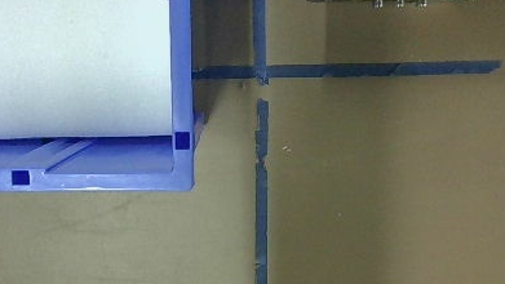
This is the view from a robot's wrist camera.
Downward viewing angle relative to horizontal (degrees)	83
